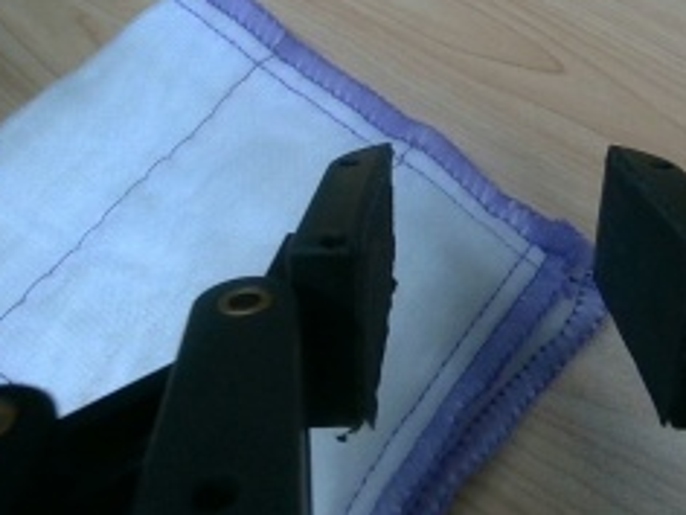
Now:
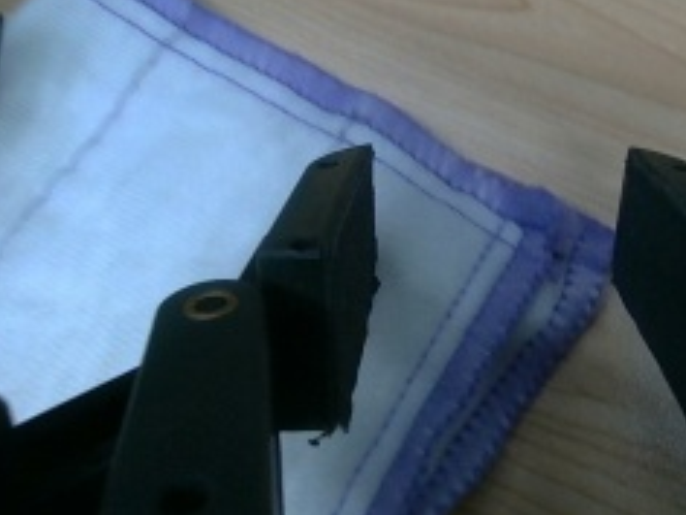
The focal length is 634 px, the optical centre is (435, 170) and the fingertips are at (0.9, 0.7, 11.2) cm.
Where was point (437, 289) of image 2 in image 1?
[473, 293]
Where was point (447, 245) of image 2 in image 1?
[483, 258]
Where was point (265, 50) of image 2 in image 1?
[342, 79]
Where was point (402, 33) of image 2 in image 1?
[455, 80]
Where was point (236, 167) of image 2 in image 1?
[310, 173]
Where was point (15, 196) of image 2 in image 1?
[121, 175]
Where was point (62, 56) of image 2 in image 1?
[169, 63]
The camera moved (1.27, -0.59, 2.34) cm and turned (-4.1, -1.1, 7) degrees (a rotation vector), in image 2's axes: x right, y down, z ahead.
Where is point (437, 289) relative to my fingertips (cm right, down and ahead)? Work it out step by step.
Same point in image 1: (473, 293)
Lens distortion: small
Without the rotation = (473, 293) rotated by (4.1, 1.1, -7) degrees = (497, 241)
Disparity in x = 497 − 437 = 60 px
Pixels from centre = 497 − 435 = 62 px
Depth = (focal length × move right − pixels from centre × move ahead) / disparity = (634 × 1.27 − 62 × 2.34) / 60 = (805.18 − 145.08) / 60 = 660.1 / 60 = 11.0 cm
Right of the camera = (x − centre x) × depth / focal length = (437 − 435) × 11.0 / 634 = 0.0 cm
Down from the camera = (y − centre y) × depth / focal length = (289 − 170) × 11.0 / 634 = 2.1 cm
From the fingertips = (right, down, depth) − fingertips = (0.0, 2.1, 11.0) − (0.9, 0.7, 11.2) = (-0.9, 1.4, -0.2) cm
Is that point where the fingertips would close? maybe
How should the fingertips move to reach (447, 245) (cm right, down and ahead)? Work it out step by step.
Same point in image 1: (483, 258)
Lens distortion: small
Without the rotation = (483, 258) rotated by (4.1, 1.1, -7) degrees = (502, 205)
Disparity in x = 502 − 447 = 55 px
Pixels from centre = 502 − 435 = 67 px
Depth = (focal length × move right − pixels from centre × move ahead) / disparity = (634 × 1.27 − 67 × 2.34) / 55 = (805.18 − 156.78) / 55 = 648.4 / 55 = 11.8 cm
Right of the camera = (x − centre x) × depth / focal length = (447 − 435) × 11.8 / 634 = 0.2 cm
Down from the camera = (y − centre y) × depth / focal length = (245 − 170) × 11.8 / 634 = 1.4 cm
From the fingertips = (right, down, depth) − fingertips = (0.2, 1.4, 11.8) − (0.9, 0.7, 11.2) = (-0.7, 0.7, 0.6) cm
Is that point where the fingertips would close? yes
